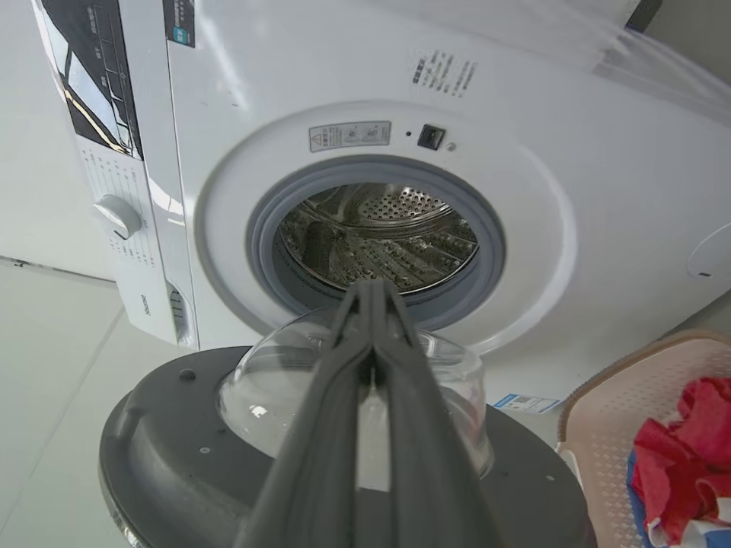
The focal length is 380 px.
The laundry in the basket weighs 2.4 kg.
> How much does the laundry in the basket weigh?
The laundry in the basket weighs 2.4 kg.
> What's the distance from my viewpoint to the surface at (64, 68) (m)?
approx. 0.345 meters
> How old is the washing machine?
The photo can't show how old the washing machine is.
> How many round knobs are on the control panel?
There is one round knob on the control panel.
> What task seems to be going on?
Doing laundry
> what is distance of the drum located at (377, 243) to the camera
Use m.
approx. 0.898 meters
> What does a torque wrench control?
How tightly a fastener is turned
> does the surface at (221, 313) sit further than 0.47 meters away from the lens
Answer yes or no.
yes
